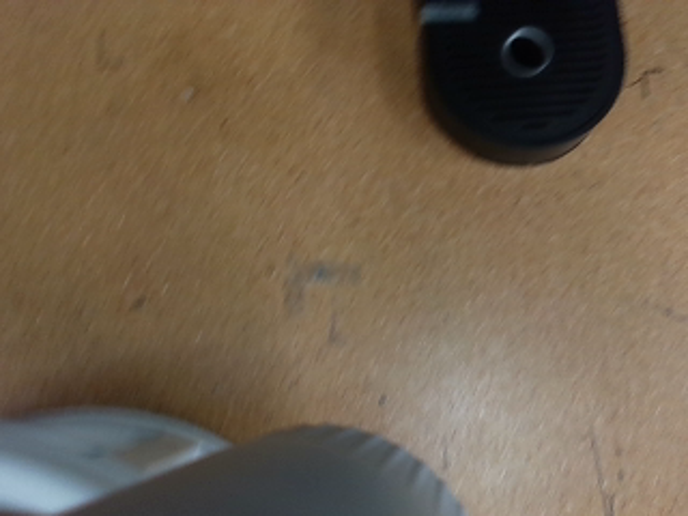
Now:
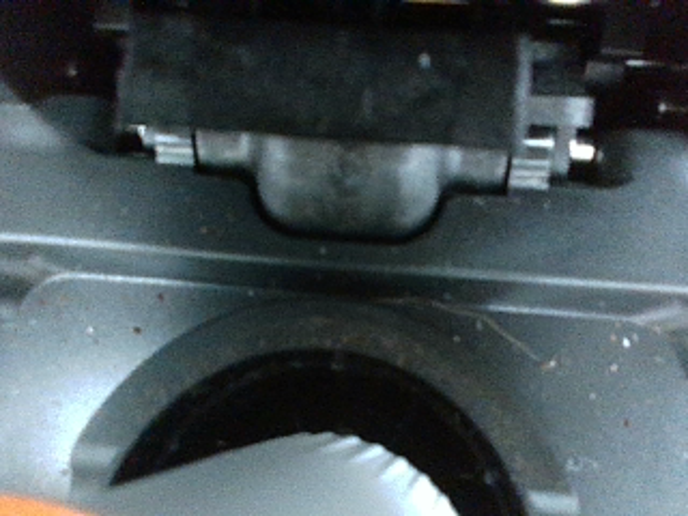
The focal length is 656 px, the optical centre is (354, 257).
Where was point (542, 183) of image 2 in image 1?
out of view
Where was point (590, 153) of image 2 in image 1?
out of view
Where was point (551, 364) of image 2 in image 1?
out of view
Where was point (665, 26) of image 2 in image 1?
out of view
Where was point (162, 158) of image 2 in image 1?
out of view
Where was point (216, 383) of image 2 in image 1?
out of view
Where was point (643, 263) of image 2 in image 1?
out of view
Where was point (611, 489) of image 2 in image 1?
out of view
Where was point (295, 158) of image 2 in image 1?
out of view
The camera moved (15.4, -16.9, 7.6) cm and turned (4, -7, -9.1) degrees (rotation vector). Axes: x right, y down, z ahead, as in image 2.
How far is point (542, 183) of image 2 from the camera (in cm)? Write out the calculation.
Same point in image 1: out of view, so can't triangulate
Depth by eye ≈ 7.8 cm
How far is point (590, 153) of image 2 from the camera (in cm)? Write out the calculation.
Same point in image 1: out of view, so can't triangulate
Depth by eye ≈ 8.2 cm
